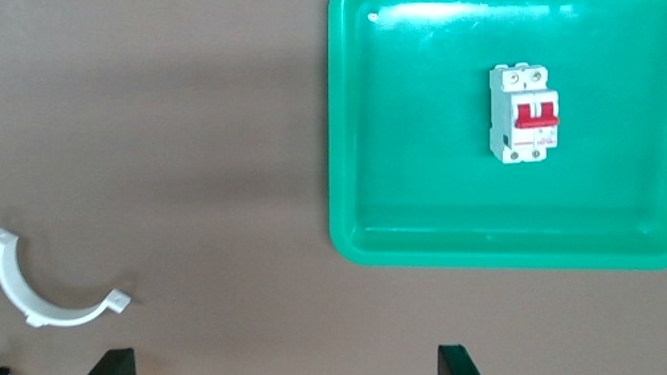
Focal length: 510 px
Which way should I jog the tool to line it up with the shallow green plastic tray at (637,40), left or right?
Compared with the jaws, the shallow green plastic tray is off to the right.

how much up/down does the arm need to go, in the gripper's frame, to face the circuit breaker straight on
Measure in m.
In the end effector's frame, the circuit breaker's up/down displacement from the approach line is 0.081 meters up.

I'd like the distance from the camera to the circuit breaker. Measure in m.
From where the picture was taken, the circuit breaker is about 0.394 meters away.

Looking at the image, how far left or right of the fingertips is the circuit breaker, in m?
Measured sideways from the fingers, the position of the circuit breaker is 0.170 meters to the right.

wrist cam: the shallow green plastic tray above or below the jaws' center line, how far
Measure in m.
The TCP, moving up or down in the tool frame to center on the shallow green plastic tray, needs to go 0.137 meters up.

